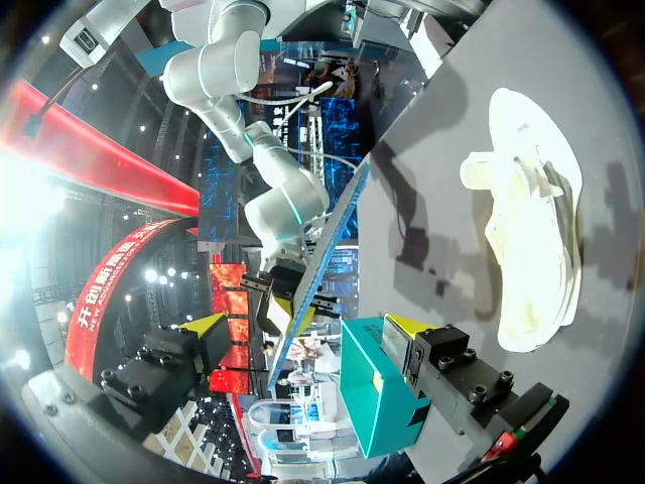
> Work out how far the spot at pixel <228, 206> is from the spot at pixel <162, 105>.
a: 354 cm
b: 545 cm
a
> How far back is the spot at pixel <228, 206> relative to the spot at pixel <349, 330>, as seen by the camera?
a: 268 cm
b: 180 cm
b
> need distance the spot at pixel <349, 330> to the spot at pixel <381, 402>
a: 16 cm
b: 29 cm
b
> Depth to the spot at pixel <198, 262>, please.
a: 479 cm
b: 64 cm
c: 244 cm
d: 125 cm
a
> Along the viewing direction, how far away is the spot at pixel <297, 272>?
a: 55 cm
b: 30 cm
b
